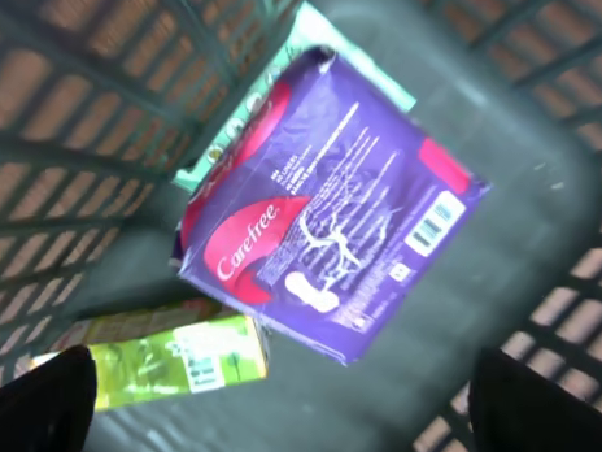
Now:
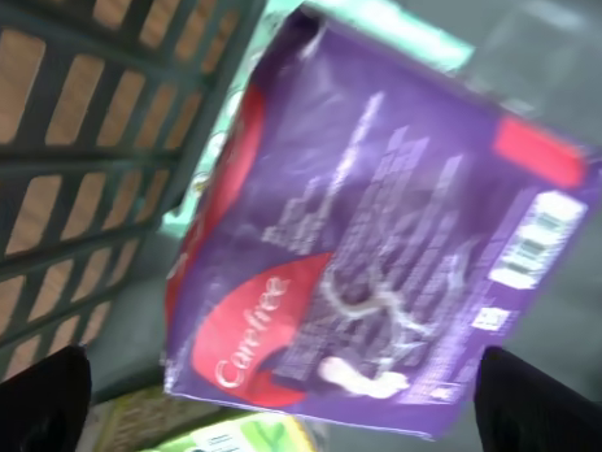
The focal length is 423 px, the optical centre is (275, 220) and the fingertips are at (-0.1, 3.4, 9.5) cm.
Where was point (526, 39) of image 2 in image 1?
[451, 106]
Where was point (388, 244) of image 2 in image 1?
[347, 200]
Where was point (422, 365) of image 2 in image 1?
[351, 293]
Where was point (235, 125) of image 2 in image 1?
[265, 103]
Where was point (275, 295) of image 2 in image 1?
[269, 218]
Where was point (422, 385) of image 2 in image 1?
[349, 310]
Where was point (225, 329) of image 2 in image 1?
[232, 234]
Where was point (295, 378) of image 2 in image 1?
[268, 283]
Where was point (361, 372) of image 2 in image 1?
[313, 285]
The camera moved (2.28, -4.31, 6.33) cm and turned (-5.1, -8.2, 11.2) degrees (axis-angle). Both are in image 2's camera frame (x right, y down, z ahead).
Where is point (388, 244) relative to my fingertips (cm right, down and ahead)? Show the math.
Same point in image 1: (347, 200)
Lens distortion: small
With the camera's turn undone = (347, 200) rotated by (5.1, 8.2, -11.2) degrees = (403, 140)
Parallax in y = 140 - 244 = -104 px
Pixels from centre = 140 - 220 = -80 px
Depth = (focal length * move down - pixels from centre * move ahead) / parallax = (423 * (-4.31) - (-80) * 6.33) / (-104) = (-1823.13 - (-506.4)) / (-104) = -1316.73 / (-104) = 12.7 cm
Right of the camera = (x - centre x) * depth / focal length = (388 - 275) * 12.7 / 423 = 3.4 cm
Down from the camera = (y - centre y) * depth / focal length = (244 - 220) * 12.7 / 423 = 0.7 cm
Offset = (right, down, depth) - fingertips = (3.4, 0.7, 12.7) - (-0.1, 3.4, 9.5) = (3.5, -2.7, 3.2) cm
Between the fingers? no
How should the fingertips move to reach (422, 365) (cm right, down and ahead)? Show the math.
Same point in image 1: (351, 293)
Lens distortion: small
With the camera's turn undone = (351, 293) rotated by (5.1, 8.2, -11.2) degrees = (424, 234)
Parallax in y = 234 - 365 = -131 px
Pixels from centre = 234 - 220 = 14 px
Depth = (focal length * move down - pixels from centre * move ahead) / parallax = (423 * (-4.31) - 14 * 6.33) / (-131) = (-1823.13 - 88.62) / (-131) = -1911.75 / (-131) = 14.6 cm
Right of the camera = (x - centre x) * depth / focal length = (422 - 275) * 14.6 / 423 = 5.1 cm
Down from the camera = (y - centre y) * depth / focal length = (365 - 220) * 14.6 / 423 = 5.0 cm
Offset = (right, down, depth) - fingertips = (5.1, 5.0, 14.6) - (-0.1, 3.4, 9.5) = (5.2, 1.6, 5.1) cm
Between the fingers? no
